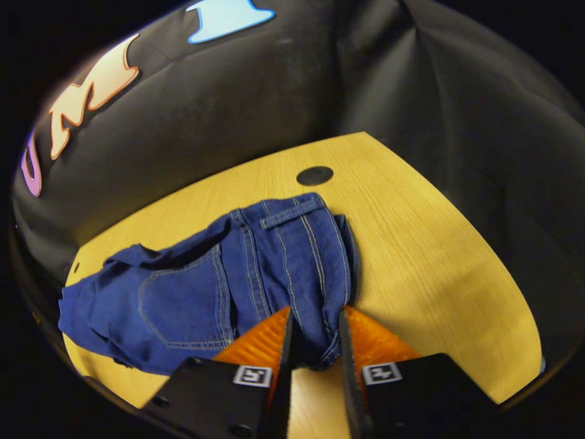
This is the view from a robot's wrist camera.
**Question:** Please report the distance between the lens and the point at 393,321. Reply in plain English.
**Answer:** The depth of the point at 393,321 is 12.0 centimeters.

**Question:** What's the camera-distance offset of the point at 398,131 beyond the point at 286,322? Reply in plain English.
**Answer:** The depth offset of the point at 398,131 relative to the point at 286,322 is 29.6 centimeters.

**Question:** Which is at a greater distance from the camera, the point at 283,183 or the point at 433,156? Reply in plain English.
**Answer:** Ranking the point at 283,183 and the point at 433,156 by depth, the farther comes out as the point at 433,156.

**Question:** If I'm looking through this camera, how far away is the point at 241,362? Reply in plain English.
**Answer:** The camera is separated from the point at 241,362 by 6.9 centimeters.

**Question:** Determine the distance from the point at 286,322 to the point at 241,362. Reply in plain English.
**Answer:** The distance from the point at 286,322 to the point at 241,362 is 4.5 centimeters.

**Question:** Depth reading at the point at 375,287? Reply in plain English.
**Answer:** The camera depth at the point at 375,287 is 14.7 centimeters.

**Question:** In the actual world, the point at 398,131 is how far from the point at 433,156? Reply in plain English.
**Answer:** The distance of the point at 398,131 from the point at 433,156 is about 14.7 centimeters.

